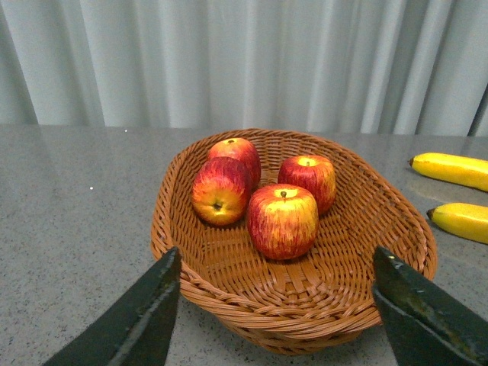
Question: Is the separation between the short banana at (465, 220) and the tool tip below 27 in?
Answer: yes

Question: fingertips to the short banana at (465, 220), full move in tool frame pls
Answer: 9.6 in right; 5.3 in down; 7.8 in forward

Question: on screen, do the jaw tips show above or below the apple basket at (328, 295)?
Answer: above

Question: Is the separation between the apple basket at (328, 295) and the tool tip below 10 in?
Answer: yes

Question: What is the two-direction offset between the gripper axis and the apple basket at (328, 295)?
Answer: 2.5 in right; 5.5 in down

